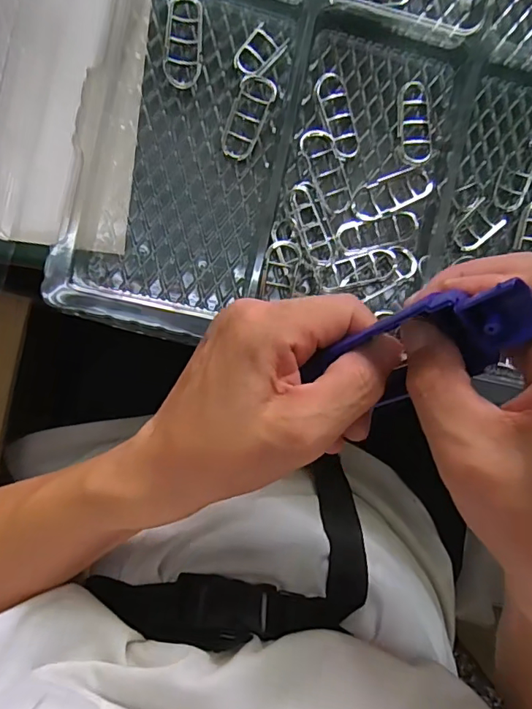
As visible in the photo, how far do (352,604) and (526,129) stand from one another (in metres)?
0.325

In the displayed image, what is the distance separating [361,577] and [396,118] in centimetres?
29.3

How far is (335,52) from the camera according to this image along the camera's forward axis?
31.4 cm

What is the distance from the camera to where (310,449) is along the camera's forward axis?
0.655 ft

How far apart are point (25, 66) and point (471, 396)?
30.6 centimetres

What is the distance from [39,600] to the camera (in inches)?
10.98

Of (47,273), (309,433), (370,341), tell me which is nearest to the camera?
(309,433)

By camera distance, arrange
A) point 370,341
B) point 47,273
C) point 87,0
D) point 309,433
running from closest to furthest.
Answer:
point 309,433, point 370,341, point 47,273, point 87,0

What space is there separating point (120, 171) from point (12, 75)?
7.8 cm

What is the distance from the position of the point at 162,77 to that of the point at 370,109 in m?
0.132

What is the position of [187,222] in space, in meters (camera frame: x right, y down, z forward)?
(-0.049, -0.083, 0.312)

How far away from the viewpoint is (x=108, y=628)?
260 millimetres

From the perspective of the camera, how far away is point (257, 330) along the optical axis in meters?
0.207

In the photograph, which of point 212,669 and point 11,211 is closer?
point 212,669

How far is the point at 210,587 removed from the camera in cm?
28.6

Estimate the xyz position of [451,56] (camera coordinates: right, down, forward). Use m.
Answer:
(0.120, -0.192, 0.321)

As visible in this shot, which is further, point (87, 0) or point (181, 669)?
point (87, 0)

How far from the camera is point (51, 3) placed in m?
0.298

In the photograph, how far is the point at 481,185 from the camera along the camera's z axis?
1.072ft

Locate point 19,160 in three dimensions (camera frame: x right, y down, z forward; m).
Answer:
(-0.149, -0.117, 0.301)

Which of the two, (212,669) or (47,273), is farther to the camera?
(47,273)

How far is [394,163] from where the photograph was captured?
12.69 inches

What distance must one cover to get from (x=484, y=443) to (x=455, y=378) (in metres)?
0.026
